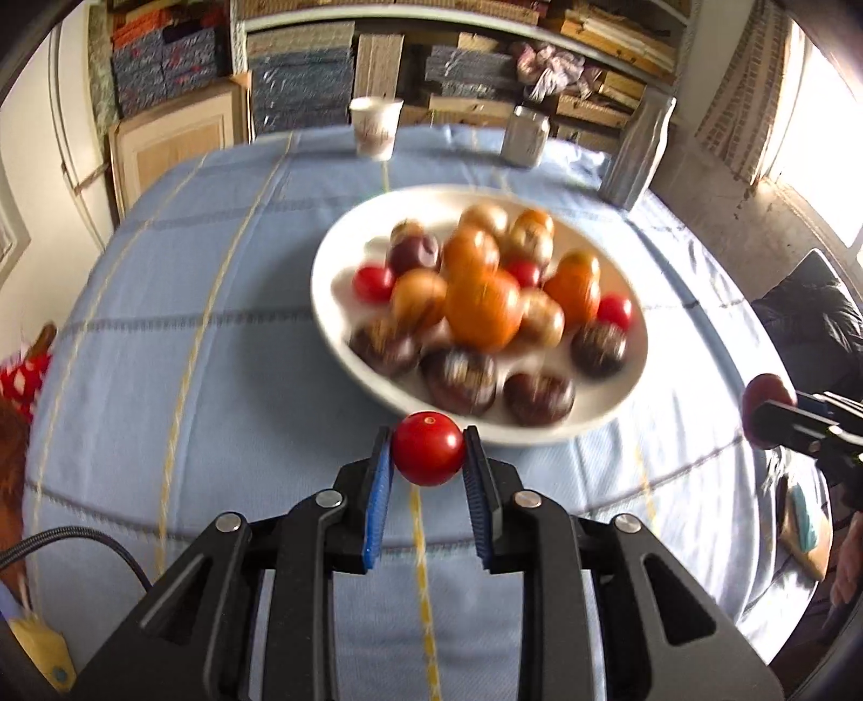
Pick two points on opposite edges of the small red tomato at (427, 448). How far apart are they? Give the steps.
Real span: about 2.7 cm
Opposite edges: (427, 411), (427, 487)
Span in the image = 487 - 411 = 76 px
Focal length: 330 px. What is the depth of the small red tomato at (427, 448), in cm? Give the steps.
Depth = focal length * real span / span in the image = 330 * 2.7 / 76 = 11.7 cm
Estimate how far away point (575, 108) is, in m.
0.94
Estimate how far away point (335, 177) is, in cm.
36.6
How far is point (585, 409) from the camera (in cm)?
18.6
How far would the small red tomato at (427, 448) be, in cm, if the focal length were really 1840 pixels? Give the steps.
Depth = focal length * real span / span in the image = 1840 * 2.7 / 76 = 65.4 cm
